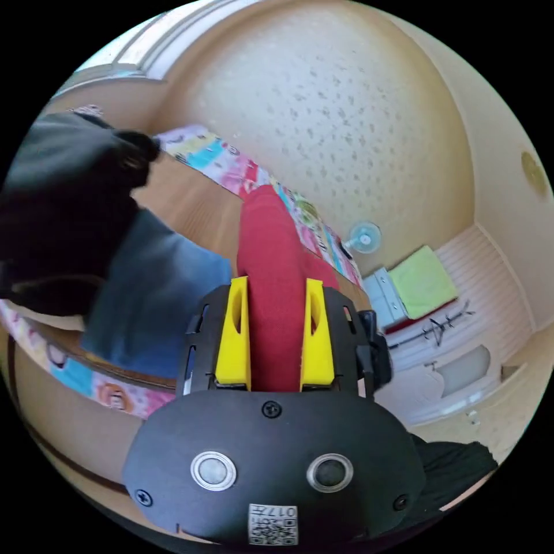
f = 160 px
Length of the straight line joining the surface at x=158, y=167 and the surface at x=395, y=216? 2.57 m
How far off is the surface at x=405, y=281 from the surface at x=370, y=149? 2.15 m
What is the true 3D distance from the surface at x=380, y=166 to the surface at x=355, y=295? 1.47 m
Can you tell how much farther the camera is from the surface at x=395, y=216 than from the surface at x=355, y=295? 0.45 m
Depth reading at the surface at x=405, y=281? 2.33 m
Compute the depth of the surface at x=380, y=166 in camera coordinates. 1.32 m
Estimate how far from the lens the surface at x=158, y=167 is. 0.47 m
What's the camera depth reading for the surface at x=400, y=356? 2.13 m
